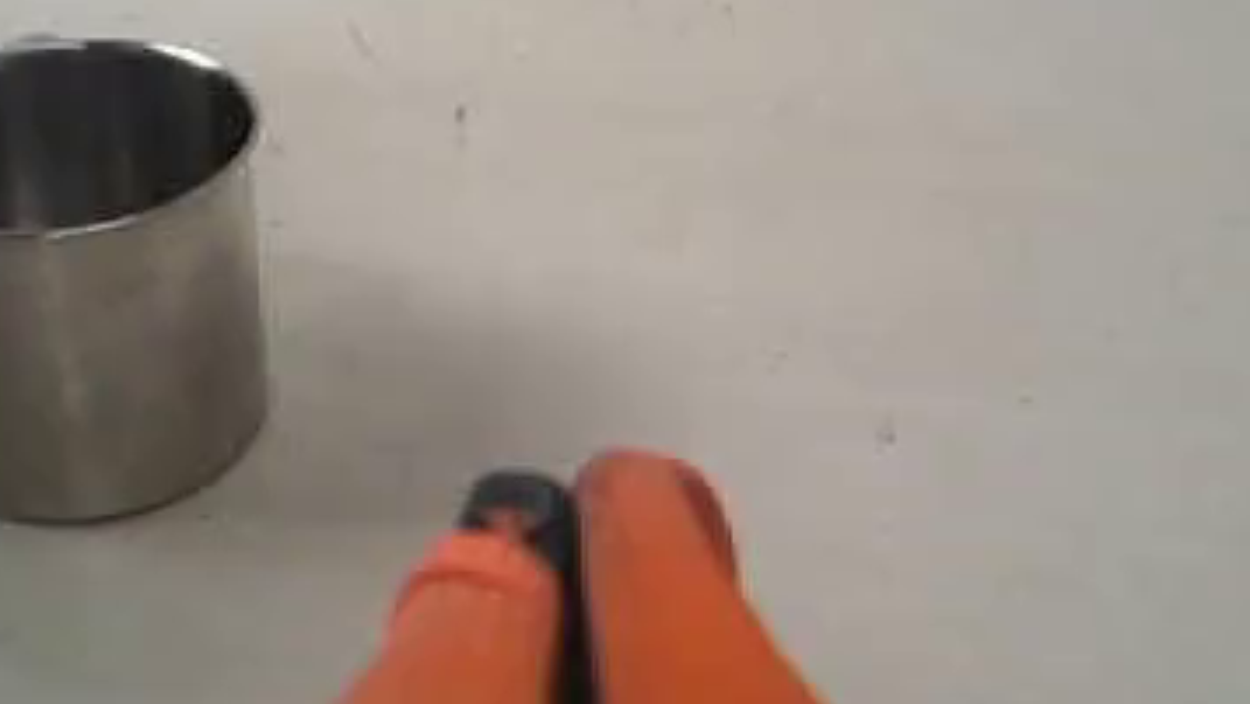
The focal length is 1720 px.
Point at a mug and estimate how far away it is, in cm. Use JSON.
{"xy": [75, 278], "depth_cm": 35.8}
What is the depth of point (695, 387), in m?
0.441
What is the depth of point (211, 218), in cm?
37.6
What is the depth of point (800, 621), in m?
0.374
